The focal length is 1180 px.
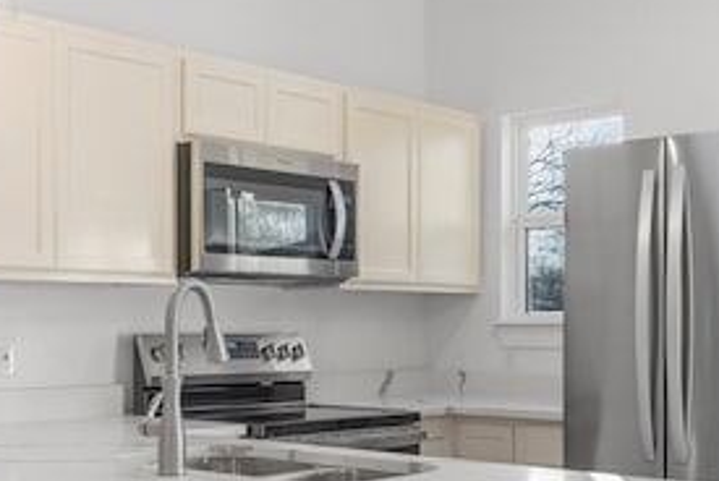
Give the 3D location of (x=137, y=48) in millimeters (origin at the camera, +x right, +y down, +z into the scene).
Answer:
(-686, -588, 3731)

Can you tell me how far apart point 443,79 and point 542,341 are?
1.26 m

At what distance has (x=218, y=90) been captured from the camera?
3.95 m

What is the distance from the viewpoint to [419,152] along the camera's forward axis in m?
4.72

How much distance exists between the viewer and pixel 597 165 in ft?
12.0

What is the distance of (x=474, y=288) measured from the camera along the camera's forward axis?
16.2 ft

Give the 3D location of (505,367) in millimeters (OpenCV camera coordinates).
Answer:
(618, 536, 4929)

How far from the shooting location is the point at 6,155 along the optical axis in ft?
11.0

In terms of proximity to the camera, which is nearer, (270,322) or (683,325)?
(683,325)

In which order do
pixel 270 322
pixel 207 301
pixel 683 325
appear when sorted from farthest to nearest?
1. pixel 270 322
2. pixel 683 325
3. pixel 207 301

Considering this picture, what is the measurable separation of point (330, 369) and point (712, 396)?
5.91 feet

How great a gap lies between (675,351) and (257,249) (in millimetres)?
1403

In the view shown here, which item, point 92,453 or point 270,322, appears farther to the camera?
point 270,322

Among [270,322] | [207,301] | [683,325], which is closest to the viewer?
[207,301]

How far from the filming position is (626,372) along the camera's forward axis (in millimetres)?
3508

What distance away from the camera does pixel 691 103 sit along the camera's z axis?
14.4ft

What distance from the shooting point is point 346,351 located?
4812 mm

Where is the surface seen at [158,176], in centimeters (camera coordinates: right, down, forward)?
(-63, -20, 375)

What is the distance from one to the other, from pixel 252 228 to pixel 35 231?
0.78m

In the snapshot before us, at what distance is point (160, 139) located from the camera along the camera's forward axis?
3.77m

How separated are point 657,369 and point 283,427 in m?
1.20

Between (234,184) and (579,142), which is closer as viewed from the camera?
(234,184)

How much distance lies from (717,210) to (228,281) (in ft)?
5.79
